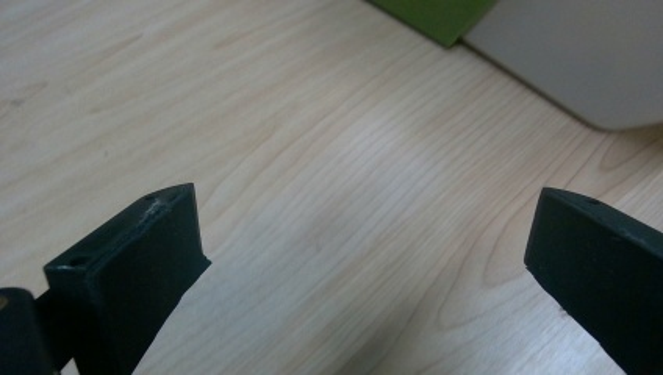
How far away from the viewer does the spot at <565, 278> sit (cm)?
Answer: approx. 7.4 cm
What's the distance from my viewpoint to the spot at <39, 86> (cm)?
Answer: approx. 23.2 cm
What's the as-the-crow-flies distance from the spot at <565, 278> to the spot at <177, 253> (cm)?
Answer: approx. 8.6 cm
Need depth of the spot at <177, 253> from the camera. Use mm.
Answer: approx. 75 mm
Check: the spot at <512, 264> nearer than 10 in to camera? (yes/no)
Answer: yes
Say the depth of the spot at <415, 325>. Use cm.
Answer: approx. 14.1 cm
